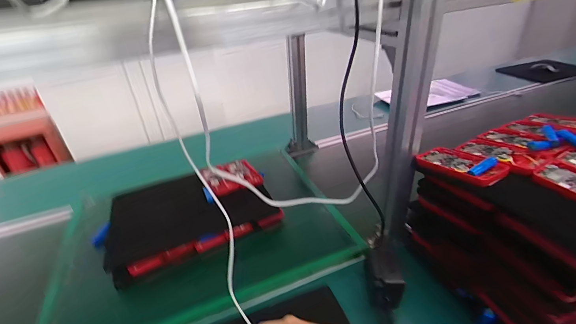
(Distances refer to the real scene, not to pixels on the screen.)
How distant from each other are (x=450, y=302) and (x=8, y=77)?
2.369m

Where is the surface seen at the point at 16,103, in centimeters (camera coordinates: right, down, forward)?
(-163.0, -35.4, 183.3)

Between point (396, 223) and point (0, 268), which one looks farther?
point (0, 268)

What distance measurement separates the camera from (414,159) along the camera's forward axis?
20.38 inches

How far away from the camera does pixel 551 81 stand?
1.644m

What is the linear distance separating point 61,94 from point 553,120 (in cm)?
203.2

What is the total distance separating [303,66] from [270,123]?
20.4 cm

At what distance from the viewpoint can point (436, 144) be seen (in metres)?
1.574

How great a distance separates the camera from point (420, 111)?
488 mm

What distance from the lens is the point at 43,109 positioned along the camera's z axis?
6.150 feet

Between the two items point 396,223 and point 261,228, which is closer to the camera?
point 396,223

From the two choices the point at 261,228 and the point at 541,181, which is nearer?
the point at 541,181

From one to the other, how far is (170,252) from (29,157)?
1.856 m

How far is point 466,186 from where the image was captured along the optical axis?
0.450m

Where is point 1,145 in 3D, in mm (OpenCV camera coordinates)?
(-1676, -96, 1783)

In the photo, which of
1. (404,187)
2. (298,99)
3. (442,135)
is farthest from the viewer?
(442,135)

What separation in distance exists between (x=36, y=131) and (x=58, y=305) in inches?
69.09

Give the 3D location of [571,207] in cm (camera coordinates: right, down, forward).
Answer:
(35.7, 5.7, 38.3)

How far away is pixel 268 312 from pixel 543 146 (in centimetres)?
51.9

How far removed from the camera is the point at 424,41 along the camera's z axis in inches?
16.62

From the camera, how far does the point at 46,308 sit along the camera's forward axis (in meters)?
0.534

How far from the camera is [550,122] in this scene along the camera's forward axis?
21.96 inches

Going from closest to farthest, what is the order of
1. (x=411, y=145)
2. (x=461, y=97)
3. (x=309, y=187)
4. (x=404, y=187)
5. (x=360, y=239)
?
(x=411, y=145) < (x=404, y=187) < (x=360, y=239) < (x=309, y=187) < (x=461, y=97)
